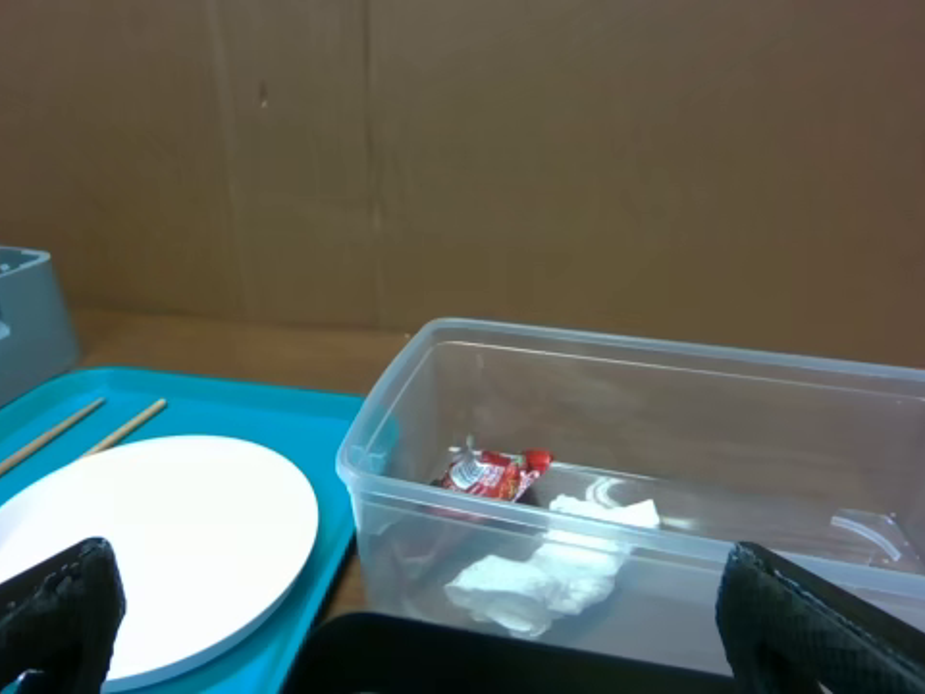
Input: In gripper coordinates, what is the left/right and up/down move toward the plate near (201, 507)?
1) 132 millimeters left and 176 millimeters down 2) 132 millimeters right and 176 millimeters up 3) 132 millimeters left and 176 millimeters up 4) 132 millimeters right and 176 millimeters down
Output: 1)
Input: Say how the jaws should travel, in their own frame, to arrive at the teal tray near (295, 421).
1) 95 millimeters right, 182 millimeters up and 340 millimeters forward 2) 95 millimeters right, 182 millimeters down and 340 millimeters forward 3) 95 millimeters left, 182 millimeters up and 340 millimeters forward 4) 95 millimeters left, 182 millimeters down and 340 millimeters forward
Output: 4)
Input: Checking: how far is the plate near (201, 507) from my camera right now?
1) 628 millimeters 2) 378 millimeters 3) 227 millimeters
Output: 2)
